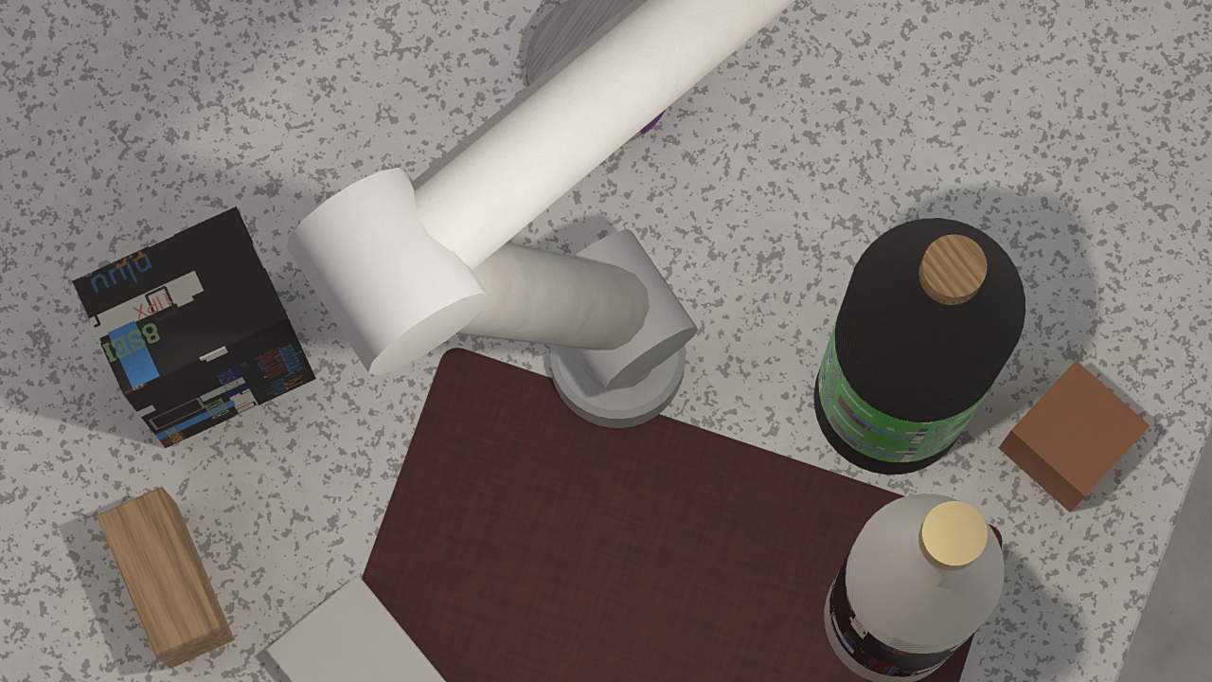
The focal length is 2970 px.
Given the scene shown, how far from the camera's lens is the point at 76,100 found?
1.721 metres

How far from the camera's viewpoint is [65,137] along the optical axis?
1.717 meters

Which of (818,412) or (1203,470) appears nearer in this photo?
(818,412)

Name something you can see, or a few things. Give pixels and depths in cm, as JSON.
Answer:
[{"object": "box", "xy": [194, 329], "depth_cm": 153.5}, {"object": "bottle", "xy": [914, 588], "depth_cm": 142.9}]

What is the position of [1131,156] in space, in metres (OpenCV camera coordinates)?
(0.303, -0.106, 1.715)

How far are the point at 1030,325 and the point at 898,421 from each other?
195 millimetres

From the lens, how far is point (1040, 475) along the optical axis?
165.5 cm

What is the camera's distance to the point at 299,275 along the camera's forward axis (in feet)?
5.574

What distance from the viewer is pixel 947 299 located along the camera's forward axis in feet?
4.540

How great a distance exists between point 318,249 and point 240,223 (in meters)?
0.364

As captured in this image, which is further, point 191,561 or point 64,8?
point 64,8

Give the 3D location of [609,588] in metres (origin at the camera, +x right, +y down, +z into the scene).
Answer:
(0.002, 0.138, 1.659)

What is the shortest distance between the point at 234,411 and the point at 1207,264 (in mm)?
561

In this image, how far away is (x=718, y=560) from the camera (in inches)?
65.45

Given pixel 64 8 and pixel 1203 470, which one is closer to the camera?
pixel 64 8

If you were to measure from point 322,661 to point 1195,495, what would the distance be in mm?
1050

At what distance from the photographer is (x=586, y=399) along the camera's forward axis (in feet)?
5.402

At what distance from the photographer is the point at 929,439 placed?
1573mm
